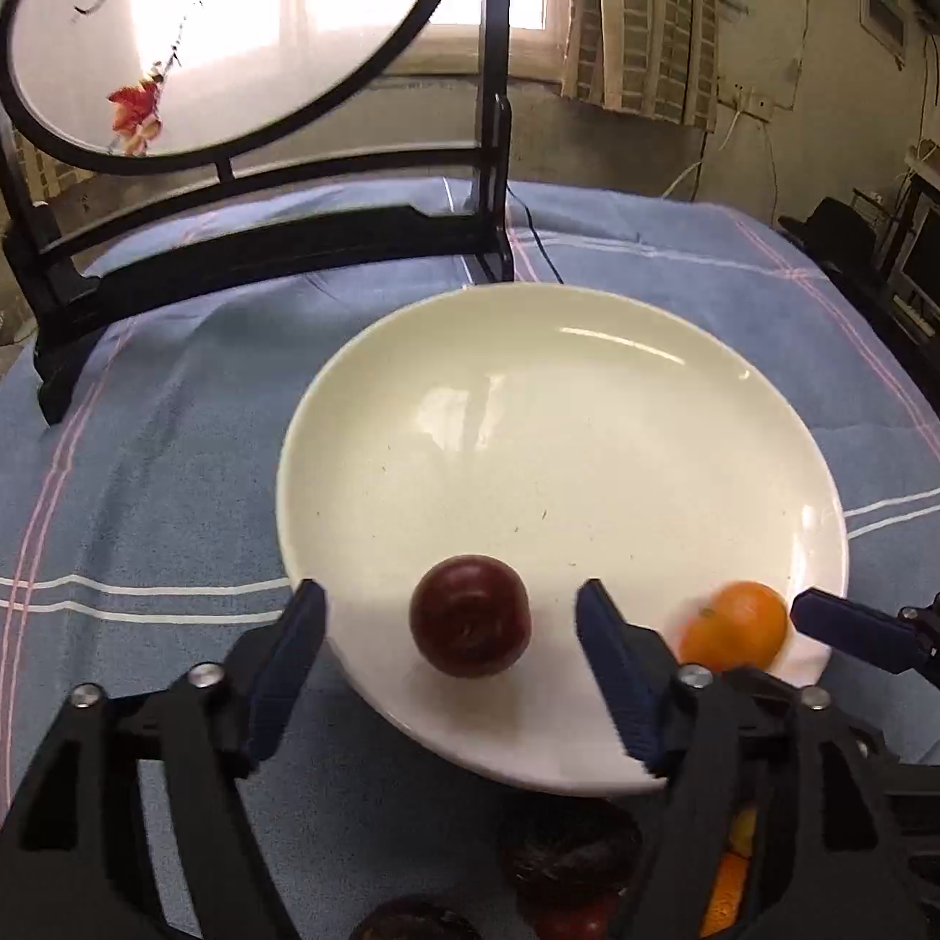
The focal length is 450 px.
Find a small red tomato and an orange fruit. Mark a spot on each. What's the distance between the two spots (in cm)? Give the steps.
Small red tomato: pixel (469, 614), depth ≈ 11.7 cm
Orange fruit: pixel (742, 625), depth ≈ 11.4 cm
Difference across the image ≈ 8.9 cm
Depth difference = 11.7 − 11.4 = 0.3 cm
Straight-line distance = √(difference across the image² + depth difference²) = √(8.9² + 0.3²) = 8.9 cm
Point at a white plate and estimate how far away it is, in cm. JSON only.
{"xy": [573, 435], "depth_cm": 21.0}
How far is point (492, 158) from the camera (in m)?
0.224
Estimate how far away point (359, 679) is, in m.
0.116
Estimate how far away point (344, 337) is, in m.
0.269
